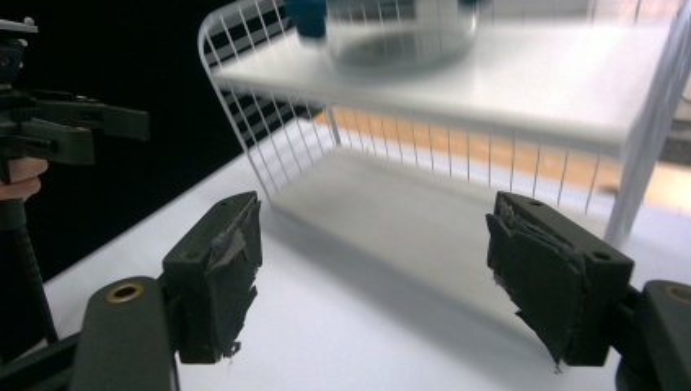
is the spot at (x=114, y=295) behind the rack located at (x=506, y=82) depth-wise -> no
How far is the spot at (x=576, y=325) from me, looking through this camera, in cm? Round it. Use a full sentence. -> The distance between the lens and the spot at (x=576, y=325) is 7 centimeters.
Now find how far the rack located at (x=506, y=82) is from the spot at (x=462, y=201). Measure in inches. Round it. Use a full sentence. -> Going straight from the spot at (x=462, y=201) to the rack located at (x=506, y=82) covers 8 inches.
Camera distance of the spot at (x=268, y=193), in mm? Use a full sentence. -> The spot at (x=268, y=193) has a depth from the camera of 551 millimeters.
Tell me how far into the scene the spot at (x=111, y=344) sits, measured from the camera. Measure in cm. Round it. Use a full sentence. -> The range from the camera to the spot at (x=111, y=344) is 5 centimeters.
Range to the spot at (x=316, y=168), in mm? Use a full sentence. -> The spot at (x=316, y=168) is at a depth of 556 millimeters.
